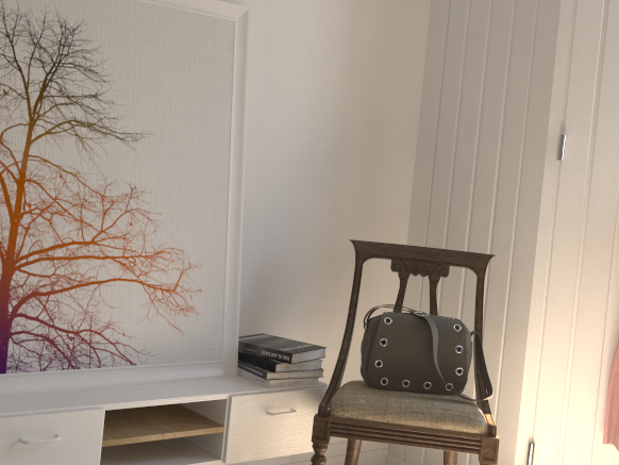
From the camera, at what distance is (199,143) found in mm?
2881

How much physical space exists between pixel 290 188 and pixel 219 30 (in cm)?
60

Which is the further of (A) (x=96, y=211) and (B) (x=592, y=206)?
(B) (x=592, y=206)

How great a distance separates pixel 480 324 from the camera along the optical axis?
3.02m

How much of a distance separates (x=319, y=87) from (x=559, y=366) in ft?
4.08

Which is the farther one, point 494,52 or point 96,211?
point 494,52

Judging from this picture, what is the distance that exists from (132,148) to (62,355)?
614 millimetres

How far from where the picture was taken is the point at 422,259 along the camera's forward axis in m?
3.10

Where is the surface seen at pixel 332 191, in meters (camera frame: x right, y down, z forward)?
(0.08, -0.15, 3.33)

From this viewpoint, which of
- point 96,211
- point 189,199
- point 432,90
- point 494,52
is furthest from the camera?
point 432,90

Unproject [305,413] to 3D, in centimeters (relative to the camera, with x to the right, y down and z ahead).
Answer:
(-1, 55, 292)

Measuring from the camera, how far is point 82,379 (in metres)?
2.65

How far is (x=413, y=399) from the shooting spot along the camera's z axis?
2.72 metres

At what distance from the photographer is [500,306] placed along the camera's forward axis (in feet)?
10.6

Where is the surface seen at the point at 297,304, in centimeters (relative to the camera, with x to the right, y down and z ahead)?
(-4, 25, 329)

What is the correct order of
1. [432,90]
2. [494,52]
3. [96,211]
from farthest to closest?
[432,90] → [494,52] → [96,211]

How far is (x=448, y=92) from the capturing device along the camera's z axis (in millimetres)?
3444

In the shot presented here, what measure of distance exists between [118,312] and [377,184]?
1158 mm

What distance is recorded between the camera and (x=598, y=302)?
310cm

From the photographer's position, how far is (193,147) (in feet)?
9.40

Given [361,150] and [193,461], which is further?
[361,150]

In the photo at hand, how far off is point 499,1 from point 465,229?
819 mm

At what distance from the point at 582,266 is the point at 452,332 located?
0.61 metres
